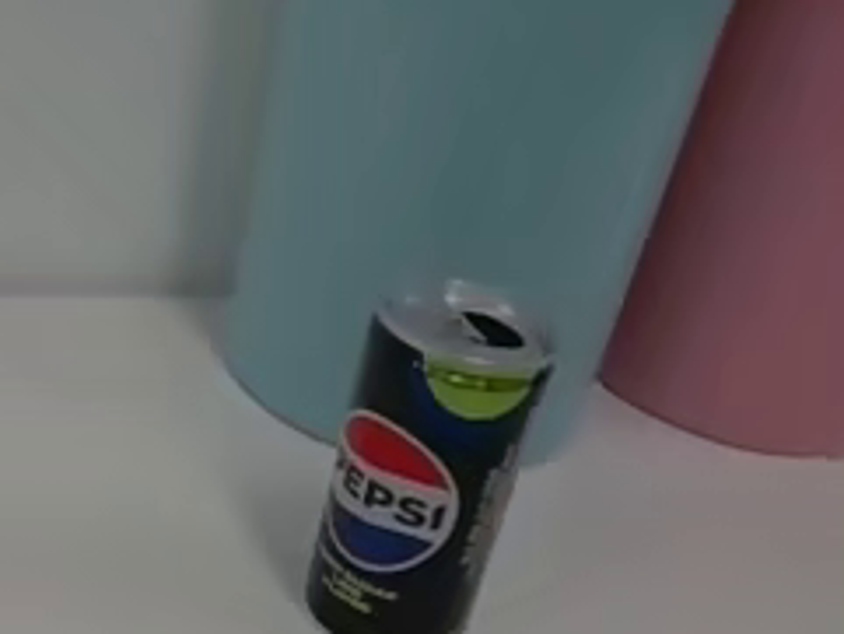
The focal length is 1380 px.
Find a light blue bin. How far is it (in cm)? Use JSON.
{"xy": [492, 131], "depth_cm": 45.0}
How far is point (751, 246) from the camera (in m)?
0.55
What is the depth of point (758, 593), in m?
0.49
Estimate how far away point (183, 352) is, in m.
0.56
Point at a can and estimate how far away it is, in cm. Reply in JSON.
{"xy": [422, 481], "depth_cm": 38.2}
